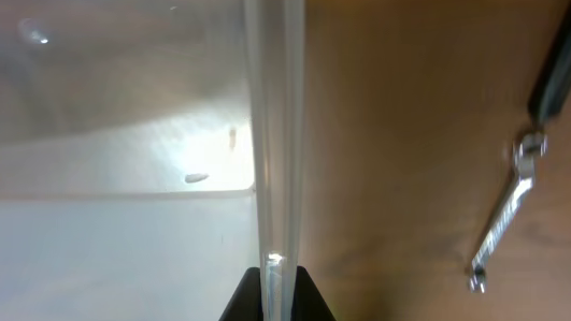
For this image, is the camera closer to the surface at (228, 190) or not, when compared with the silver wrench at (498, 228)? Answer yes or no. Yes
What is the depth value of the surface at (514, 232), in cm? About 29.8 centimetres
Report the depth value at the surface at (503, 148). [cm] About 24.2 centimetres
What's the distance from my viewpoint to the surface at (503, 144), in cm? About 23.9 centimetres
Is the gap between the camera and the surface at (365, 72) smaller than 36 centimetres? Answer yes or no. Yes
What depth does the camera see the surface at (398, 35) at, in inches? About 7.3 inches
